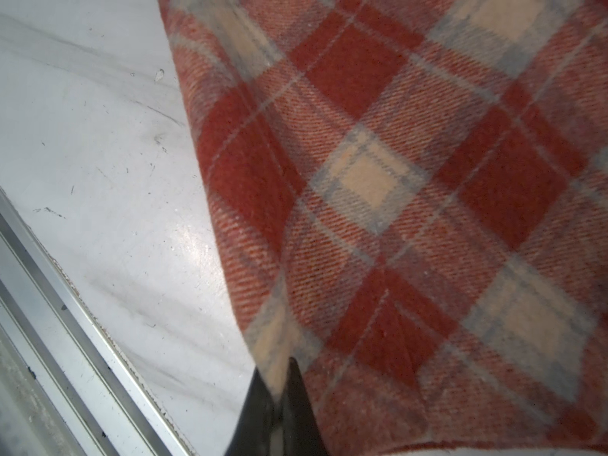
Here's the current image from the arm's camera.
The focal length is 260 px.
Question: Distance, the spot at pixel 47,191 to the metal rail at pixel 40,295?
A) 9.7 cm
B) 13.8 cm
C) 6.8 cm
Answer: C

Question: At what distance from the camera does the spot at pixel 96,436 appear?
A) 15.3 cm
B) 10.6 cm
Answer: A

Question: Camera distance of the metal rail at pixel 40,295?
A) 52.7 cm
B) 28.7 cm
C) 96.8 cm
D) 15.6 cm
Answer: D

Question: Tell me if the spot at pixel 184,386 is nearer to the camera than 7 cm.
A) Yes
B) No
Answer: B

